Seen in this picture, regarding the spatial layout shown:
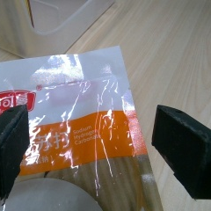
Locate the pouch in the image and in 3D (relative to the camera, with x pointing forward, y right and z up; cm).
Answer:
[55, 127], at (14.7, -3.9, -1.8)

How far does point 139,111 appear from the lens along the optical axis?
20.4 centimetres

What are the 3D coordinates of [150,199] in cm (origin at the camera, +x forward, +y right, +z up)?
(13.5, 3.0, -6.4)

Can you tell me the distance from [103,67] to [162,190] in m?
0.113

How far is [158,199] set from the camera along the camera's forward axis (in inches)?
5.54

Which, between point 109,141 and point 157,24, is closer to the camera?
point 109,141

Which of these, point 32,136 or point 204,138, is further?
point 32,136

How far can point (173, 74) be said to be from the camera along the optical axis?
0.803 feet

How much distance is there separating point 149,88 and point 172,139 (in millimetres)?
141

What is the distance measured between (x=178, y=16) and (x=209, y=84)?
0.148 metres

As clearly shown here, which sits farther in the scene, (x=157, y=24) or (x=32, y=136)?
(x=157, y=24)

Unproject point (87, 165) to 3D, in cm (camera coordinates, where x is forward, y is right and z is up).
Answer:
(13.3, -1.3, -4.2)

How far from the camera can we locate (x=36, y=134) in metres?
0.142

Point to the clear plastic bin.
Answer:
(33, 22)

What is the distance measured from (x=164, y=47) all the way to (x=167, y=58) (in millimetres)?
24

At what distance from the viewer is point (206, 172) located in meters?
0.075

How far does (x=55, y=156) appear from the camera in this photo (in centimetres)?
13.6

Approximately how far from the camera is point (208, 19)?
33.3 cm

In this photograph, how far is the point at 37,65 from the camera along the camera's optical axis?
0.162m
